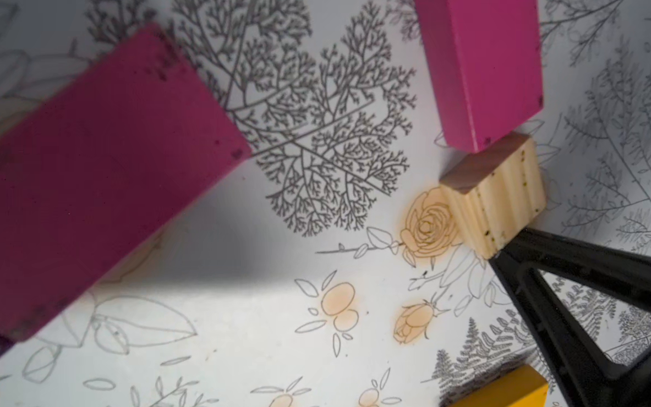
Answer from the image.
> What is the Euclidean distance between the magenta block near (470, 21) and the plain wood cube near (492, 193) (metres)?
0.05
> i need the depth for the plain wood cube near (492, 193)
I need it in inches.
5
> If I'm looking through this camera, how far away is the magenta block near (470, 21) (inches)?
4
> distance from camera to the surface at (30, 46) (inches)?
3
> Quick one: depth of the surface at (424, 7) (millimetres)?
101
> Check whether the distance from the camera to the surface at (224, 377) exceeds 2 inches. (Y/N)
Y
